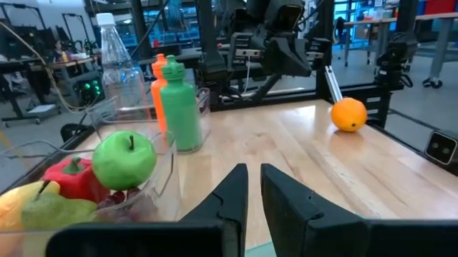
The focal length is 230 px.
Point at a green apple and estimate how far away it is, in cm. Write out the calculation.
Pixel: (124, 158)
Opposite edges: (101, 183), (146, 138)
Apparent span = sqrt((146 - 101)**2 + (183 - 138)**2) = 64 px
True span ~ 8.0 cm
Distance from the camera = focal length * true span / apparent span = 230 * 8.0 / 64 = 28.8 cm
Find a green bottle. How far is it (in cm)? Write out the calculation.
Pixel: (179, 104)
Opposite edges: (170, 55), (188, 151)
Apparent span = sqrt((188 - 170)**2 + (151 - 55)**2) = 98 px
True span ~ 20.8 cm
Distance from the camera = focal length * true span / apparent span = 230 * 20.8 / 98 = 48.8 cm
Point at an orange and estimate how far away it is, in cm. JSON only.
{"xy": [348, 114], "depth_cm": 51.2}
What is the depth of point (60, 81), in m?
4.032
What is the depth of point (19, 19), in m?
3.964
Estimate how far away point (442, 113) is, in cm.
298.9
